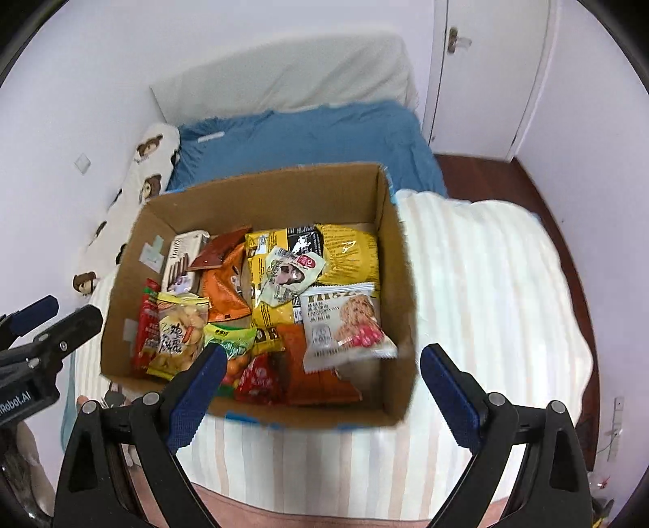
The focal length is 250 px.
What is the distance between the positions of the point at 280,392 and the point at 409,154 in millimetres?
1122

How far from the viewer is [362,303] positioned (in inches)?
10.44

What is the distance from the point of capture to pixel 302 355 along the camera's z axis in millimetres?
274

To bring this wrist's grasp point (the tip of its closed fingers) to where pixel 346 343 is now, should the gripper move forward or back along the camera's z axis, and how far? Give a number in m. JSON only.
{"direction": "forward", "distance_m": 0.104}

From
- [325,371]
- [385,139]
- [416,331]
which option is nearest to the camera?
[416,331]

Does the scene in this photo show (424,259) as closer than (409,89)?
Yes

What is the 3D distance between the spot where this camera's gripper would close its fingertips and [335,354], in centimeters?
10.9

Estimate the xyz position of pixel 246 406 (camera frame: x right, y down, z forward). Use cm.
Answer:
(-8.0, 14.2, 23.8)

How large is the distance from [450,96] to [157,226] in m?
1.796

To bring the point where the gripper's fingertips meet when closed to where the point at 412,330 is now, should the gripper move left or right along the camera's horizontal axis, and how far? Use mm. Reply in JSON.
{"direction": "right", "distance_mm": 76}

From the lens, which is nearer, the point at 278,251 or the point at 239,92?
the point at 278,251

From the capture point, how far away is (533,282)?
0.293m

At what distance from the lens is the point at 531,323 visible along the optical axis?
267 mm

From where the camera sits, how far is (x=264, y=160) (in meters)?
1.150

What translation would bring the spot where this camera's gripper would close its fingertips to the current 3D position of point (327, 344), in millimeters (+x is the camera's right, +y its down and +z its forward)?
(6, 30, 106)

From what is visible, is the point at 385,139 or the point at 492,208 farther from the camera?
the point at 385,139

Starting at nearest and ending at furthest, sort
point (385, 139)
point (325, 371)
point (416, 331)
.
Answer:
point (416, 331)
point (325, 371)
point (385, 139)

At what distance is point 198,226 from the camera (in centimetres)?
38.0

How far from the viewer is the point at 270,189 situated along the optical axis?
31.1cm

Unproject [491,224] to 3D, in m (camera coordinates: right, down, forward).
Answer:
(0.283, -0.083, 0.341)

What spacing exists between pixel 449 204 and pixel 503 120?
5.628 ft

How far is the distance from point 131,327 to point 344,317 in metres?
0.308

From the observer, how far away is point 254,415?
19.7cm

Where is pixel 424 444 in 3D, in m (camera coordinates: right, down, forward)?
(0.131, 0.212, 0.242)

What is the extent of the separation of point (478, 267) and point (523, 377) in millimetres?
179

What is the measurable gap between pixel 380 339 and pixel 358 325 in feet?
0.085

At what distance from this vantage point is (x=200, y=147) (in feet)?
4.098
